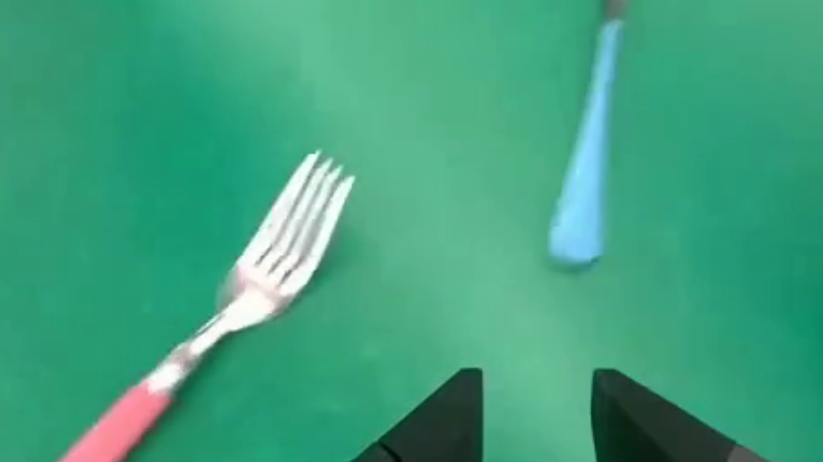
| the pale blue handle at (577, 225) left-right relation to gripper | Right. |
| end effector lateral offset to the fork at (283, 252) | 3 inches to the left. |
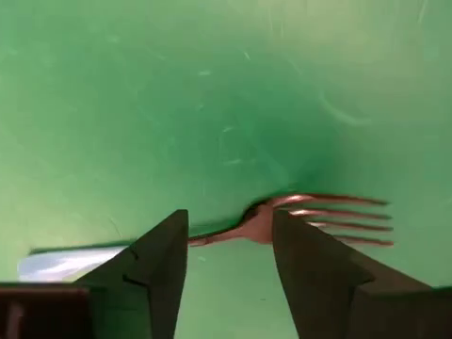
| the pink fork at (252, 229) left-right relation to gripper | Right. |
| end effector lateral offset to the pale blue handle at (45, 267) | 4 inches to the left. |
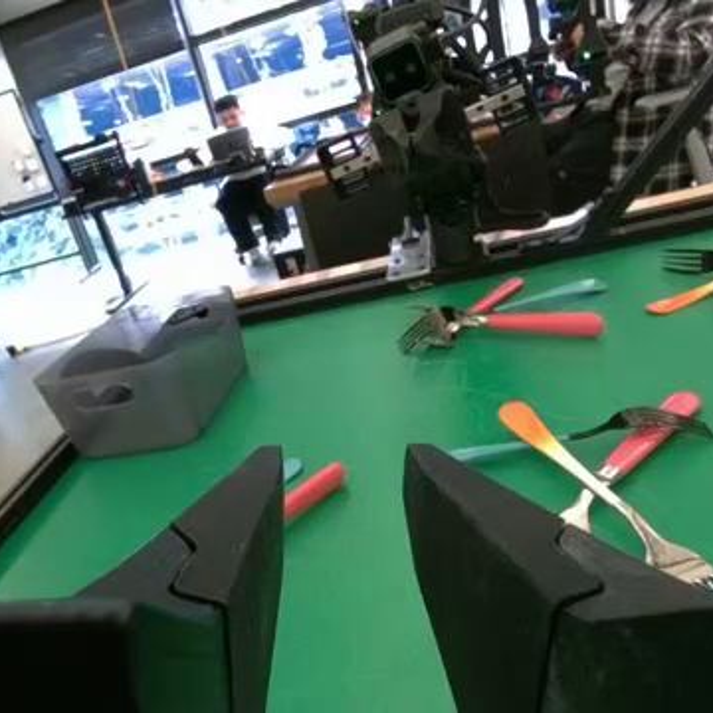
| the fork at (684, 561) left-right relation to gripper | Right. |
